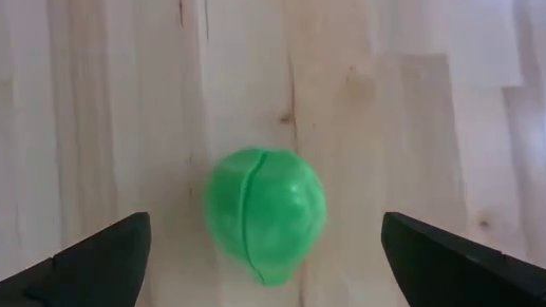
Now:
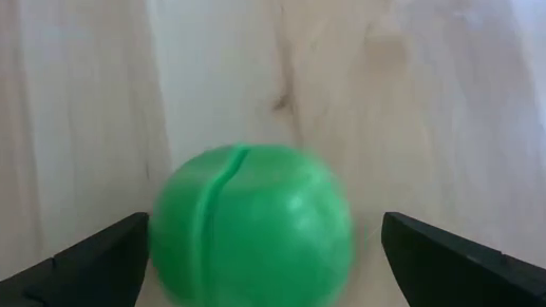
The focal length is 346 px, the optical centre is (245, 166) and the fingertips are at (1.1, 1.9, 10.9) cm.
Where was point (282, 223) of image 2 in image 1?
[286, 199]
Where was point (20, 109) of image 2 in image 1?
[104, 106]
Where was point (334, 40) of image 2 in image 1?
[325, 77]
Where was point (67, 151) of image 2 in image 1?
[136, 140]
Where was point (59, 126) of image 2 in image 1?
[131, 121]
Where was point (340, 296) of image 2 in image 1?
[314, 248]
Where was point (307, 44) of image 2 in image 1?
[307, 78]
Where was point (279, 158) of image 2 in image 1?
[287, 160]
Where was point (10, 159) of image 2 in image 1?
[95, 143]
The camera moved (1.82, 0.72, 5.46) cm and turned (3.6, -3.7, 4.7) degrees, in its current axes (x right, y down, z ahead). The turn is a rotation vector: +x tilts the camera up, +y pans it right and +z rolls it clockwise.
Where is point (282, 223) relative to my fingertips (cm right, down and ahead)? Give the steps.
Match in image 1: (286, 199)
Lens distortion: small
Corrected for the turn = (286, 199) rotated by (-3.6, 3.7, -4.7) degrees = (313, 217)
Disparity in x = 313 - 282 = 31 px
Pixels from centre = 313 - 245 = 68 px
Depth = (focal length · move right - pixels from centre · move ahead) / disparity = (346 · 1.82 - 68 · 5.46) / 31 = (629.72 - 371.28) / 31 = 258.44 / 31 = 8.3 cm
Right of the camera = (x - centre x) · depth / focal length = (282 - 245) · 8.3 / 346 = 0.9 cm
Down from the camera = (y - centre y) · depth / focal length = (223 - 166) · 8.3 / 346 = 1.4 cm
From the fingertips = (right, down, depth) - fingertips = (0.9, 1.4, 8.3) - (1.1, 1.9, 10.9) = (-0.2, -0.5, -2.6) cm
Between the fingers? maybe
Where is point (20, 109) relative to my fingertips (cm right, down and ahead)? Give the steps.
Match in image 1: (104, 106)
Lens distortion: small
Corrected for the turn = (104, 106) rotated by (-3.6, 3.7, -4.7) degrees = (127, 140)
Disparity in x = 127 - 20 = 107 px
Pixels from centre = 127 - 245 = -118 px
Depth = (focal length · move right - pixels from centre · move ahead) / disparity = (346 · 1.82 - (-118) · 5.46) / 107 = (629.72 - (-644.28)) / 107 = 1274 / 107 = 11.9 cm
Right of the camera = (x - centre x) · depth / focal length = (20 - 245) · 11.9 / 346 = -7.7 cm
Down from the camera = (y - centre y) · depth / focal length = (109 - 166) · 11.9 / 346 = -2.0 cm
From the fingertips = (right, down, depth) - fingertips = (-7.7, -2.0, 11.9) - (1.1, 1.9, 10.9) = (-8.8, -3.9, 1.0) cm
Between the fingers? no
